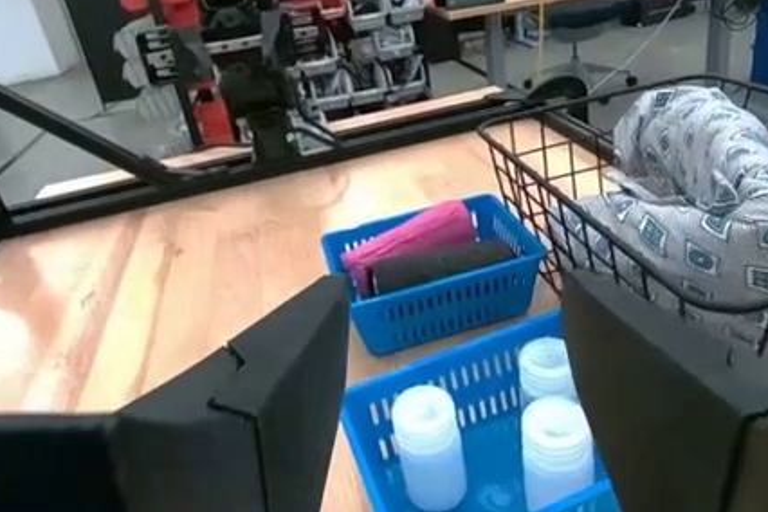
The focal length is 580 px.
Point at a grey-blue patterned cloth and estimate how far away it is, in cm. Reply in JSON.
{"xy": [713, 208], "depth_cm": 30.0}
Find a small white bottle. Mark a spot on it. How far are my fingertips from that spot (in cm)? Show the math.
Where the fingertips would meet: pixel (458, 295), depth ≈ 10.9 cm
Small white bottle: pixel (428, 438), depth ≈ 29.3 cm
Forward = object depth − fingertip depth = 29.3 − 10.9 = 18.4 cm
Right of the fingertips ≈ 0.3 cm
Down from the fingertips ≈ 10.4 cm
Total distance = √(forward² + right² + down²) = √(18.4² + 0.3² + 10.4²) = 21.1 cm
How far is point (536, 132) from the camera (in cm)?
78.7
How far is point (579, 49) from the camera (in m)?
3.646
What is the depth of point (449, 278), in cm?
41.2
